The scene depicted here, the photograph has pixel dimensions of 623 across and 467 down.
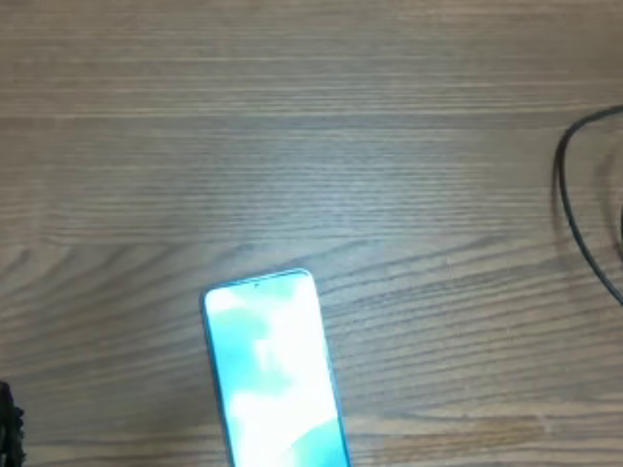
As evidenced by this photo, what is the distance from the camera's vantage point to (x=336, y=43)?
470 millimetres

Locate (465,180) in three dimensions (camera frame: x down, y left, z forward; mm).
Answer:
(-40, -117, 471)

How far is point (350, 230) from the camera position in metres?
0.452

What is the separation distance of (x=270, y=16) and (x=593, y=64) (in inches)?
10.48

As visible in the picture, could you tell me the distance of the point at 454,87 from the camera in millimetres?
480

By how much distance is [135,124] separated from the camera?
0.439 metres

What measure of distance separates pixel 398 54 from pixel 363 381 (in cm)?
24.4

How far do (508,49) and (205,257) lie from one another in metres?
0.289

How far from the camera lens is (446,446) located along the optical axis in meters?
0.442

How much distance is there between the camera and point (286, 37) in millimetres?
465

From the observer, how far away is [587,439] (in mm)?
458

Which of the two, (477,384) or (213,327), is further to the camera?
(477,384)

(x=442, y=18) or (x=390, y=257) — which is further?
(x=442, y=18)

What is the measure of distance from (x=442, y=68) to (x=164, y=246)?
249mm

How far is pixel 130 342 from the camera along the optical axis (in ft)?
1.375

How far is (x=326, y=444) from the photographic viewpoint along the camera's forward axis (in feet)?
1.381

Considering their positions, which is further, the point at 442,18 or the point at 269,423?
the point at 442,18

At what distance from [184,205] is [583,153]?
312 millimetres

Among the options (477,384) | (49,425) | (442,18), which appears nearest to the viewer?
(49,425)

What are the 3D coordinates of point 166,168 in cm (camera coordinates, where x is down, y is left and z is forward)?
(-4.5, 10.1, 43.8)

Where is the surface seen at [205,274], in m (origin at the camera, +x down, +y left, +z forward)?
(0.028, 0.072, 0.432)

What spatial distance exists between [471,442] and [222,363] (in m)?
0.182

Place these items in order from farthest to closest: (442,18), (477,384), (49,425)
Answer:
(442,18), (477,384), (49,425)
